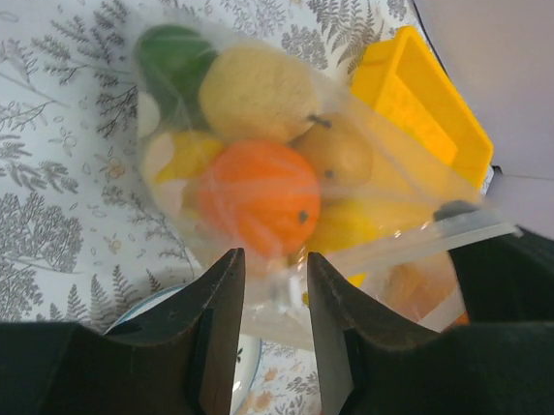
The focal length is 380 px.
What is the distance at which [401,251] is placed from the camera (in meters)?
0.17

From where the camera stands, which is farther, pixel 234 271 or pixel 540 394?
pixel 234 271

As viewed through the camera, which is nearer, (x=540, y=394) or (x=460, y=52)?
(x=540, y=394)

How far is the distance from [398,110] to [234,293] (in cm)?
52.7

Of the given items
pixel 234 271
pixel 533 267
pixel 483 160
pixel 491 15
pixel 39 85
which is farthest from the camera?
pixel 483 160

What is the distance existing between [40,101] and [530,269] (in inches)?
12.57

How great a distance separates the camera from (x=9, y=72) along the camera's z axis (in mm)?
258

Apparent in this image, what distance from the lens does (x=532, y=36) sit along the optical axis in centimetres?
53.2

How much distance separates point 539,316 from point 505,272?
0.077 ft

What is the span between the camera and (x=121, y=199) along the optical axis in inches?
12.84

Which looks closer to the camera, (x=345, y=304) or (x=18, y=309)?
(x=345, y=304)

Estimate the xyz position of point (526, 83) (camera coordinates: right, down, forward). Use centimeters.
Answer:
(41.0, -20.4, 61.9)

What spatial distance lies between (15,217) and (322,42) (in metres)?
0.36

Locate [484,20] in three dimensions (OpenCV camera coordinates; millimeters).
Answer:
(299, -269, 544)

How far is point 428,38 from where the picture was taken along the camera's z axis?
0.62 metres

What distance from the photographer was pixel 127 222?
33.4cm

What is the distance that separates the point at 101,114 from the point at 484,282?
29.0 cm

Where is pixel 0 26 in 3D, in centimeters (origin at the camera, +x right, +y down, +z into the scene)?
(-18.3, -12.0, 25.1)

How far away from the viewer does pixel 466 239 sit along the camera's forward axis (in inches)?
6.50

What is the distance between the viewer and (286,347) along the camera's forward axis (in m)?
0.51

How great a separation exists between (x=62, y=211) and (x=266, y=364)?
32.2 cm

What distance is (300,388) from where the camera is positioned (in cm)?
55.3

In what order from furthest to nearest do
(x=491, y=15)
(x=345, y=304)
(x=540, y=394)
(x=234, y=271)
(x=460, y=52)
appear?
(x=460, y=52) > (x=491, y=15) > (x=234, y=271) > (x=345, y=304) > (x=540, y=394)
